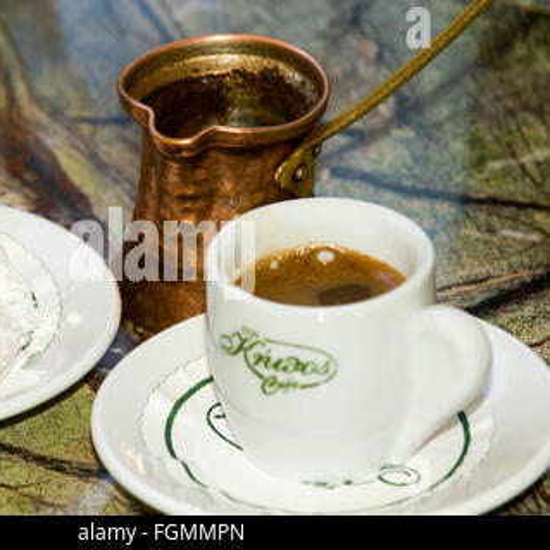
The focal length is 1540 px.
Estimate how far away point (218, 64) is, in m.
0.478
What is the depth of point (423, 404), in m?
0.389
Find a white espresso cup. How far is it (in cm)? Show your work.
Location: (337, 350)
Opposite edges: (226, 226), (423, 440)
Apparent size = sqrt((423 - 226)^2 + (440 - 226)^2) = 291 px
Real size ≈ 7.3 cm
Distance from the camera = focal length * real size / apparent size = 1540 * 7.3 / 291 = 38.6 cm
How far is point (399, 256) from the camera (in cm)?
40.1
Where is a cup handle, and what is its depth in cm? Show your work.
Location: (440, 375)
Opposite edges: (402, 462), (464, 312)
Apparent size = sqrt((464 - 402)^2 + (462 - 312)^2) = 162 px
Real size ≈ 4.0 cm
Distance from the camera = focal length * real size / apparent size = 1540 * 4.0 / 162 = 38.0 cm
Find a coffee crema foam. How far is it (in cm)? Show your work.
Location: (321, 276)
Opposite edges: (240, 276), (404, 278)
Apparent size = sqrt((404 - 240)^2 + (278 - 276)^2) = 164 px
Real size ≈ 4.3 cm
Distance from the camera = focal length * real size / apparent size = 1540 * 4.3 / 164 = 40.4 cm
